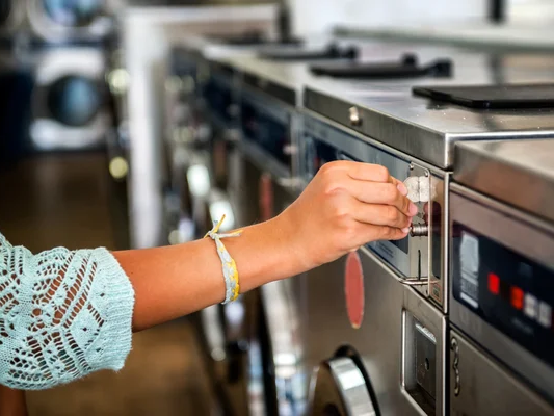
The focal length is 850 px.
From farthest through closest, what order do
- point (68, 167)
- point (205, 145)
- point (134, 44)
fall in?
point (68, 167)
point (134, 44)
point (205, 145)

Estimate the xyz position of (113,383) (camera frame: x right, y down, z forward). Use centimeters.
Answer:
(-55, 59, 288)

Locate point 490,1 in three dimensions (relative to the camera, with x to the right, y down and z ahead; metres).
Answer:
(0.92, -0.89, 3.63)

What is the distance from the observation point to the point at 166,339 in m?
3.24

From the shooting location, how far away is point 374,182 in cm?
85

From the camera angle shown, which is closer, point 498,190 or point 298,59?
point 498,190

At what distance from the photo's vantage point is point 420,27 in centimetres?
327

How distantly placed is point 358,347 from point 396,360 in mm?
173

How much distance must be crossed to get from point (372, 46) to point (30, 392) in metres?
1.59

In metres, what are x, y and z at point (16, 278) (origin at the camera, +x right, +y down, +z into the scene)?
(-0.28, 0.07, 0.90)

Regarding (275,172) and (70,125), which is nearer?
(275,172)

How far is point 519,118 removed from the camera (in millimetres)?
913

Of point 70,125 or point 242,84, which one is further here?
point 70,125

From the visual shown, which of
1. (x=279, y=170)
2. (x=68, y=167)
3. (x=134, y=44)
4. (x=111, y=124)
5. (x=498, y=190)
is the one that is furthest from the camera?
(x=68, y=167)

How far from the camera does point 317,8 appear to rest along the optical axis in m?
3.83

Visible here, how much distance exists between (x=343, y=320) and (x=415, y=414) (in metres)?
0.32

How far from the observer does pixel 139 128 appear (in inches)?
157

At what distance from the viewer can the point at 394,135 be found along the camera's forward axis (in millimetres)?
967

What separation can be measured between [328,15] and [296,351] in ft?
7.95

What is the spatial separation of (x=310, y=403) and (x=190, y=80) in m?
2.14

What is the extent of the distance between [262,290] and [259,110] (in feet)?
1.37

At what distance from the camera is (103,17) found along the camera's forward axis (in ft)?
21.6

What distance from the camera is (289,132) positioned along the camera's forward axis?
161cm
